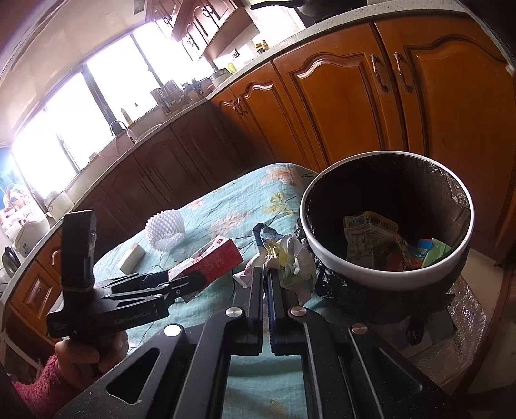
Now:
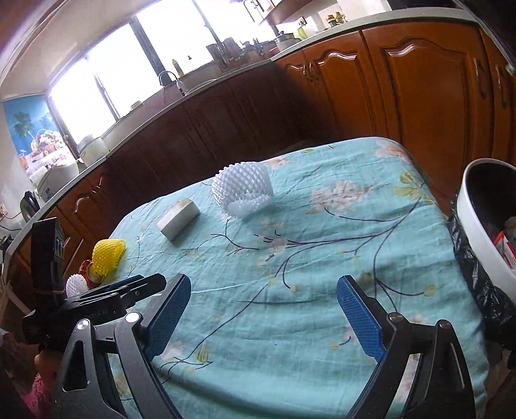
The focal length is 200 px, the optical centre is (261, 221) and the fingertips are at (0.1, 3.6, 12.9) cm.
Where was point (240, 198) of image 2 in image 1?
[162, 238]
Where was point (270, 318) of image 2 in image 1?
[178, 311]
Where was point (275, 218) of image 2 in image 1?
[187, 247]
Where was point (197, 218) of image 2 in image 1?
[144, 256]
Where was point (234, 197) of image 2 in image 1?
[157, 237]
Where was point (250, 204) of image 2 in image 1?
[171, 241]
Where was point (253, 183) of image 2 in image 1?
[169, 226]
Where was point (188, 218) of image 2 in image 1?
[138, 257]
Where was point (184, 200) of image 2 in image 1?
[133, 244]
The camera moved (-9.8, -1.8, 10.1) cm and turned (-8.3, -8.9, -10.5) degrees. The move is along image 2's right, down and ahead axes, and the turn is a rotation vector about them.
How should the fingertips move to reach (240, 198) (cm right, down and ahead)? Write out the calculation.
Same point in image 1: (162, 238)
Lens distortion: too large to triangulate
Depth ≈ 24.4 cm
Right of the camera = (x - centre x) × depth / focal length = (240 - 261) × 24.4 / 200 = -2.6 cm
Down from the camera = (y - centre y) × depth / focal length = (198 - 221) × 24.4 / 200 = -2.8 cm
Offset = (right, down, depth) - fingertips = (-2.6, -2.8, 24.4) - (0.1, 3.6, 12.9) = (-2.7, -6.4, 11.5) cm
Would the fingertips close on that exact spot? no
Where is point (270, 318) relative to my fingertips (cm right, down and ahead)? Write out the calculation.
Same point in image 1: (178, 311)
Lens distortion: too large to triangulate
Depth ≈ 15.8 cm
Right of the camera ≈ 0.7 cm
Down from the camera ≈ 8.5 cm
Offset = (right, down, depth) - fingertips = (0.7, 8.5, 15.8) - (0.1, 3.6, 12.9) = (0.6, 4.9, 2.9) cm
Would the fingertips close on that exact spot? no
